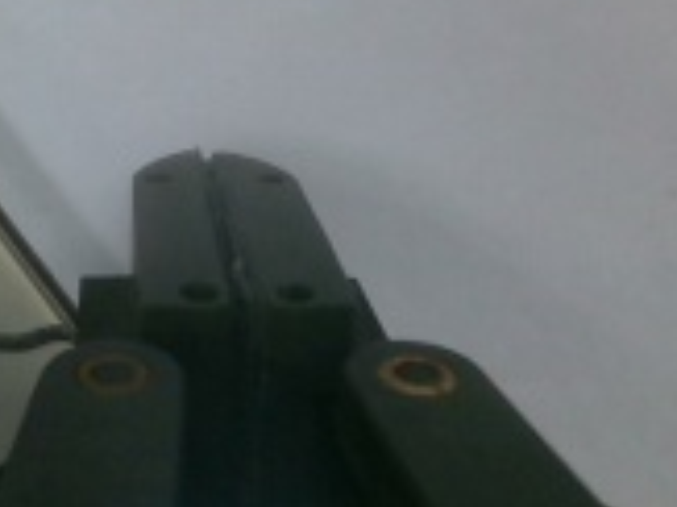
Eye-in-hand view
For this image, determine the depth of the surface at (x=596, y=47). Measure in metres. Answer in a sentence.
From where the picture was taken, the surface at (x=596, y=47) is about 0.125 metres away.
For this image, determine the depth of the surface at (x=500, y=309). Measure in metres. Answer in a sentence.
From where the picture was taken, the surface at (x=500, y=309) is about 0.116 metres away.
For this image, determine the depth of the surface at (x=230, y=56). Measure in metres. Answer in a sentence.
From where the picture was taken, the surface at (x=230, y=56) is about 0.119 metres away.
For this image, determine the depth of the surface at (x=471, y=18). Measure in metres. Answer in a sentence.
From where the picture was taken, the surface at (x=471, y=18) is about 0.124 metres away.
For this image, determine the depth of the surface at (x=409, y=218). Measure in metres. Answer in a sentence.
From where the picture was taken, the surface at (x=409, y=218) is about 0.117 metres away.
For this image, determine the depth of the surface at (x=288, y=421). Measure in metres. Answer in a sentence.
From where the picture was taken, the surface at (x=288, y=421) is about 0.080 metres away.
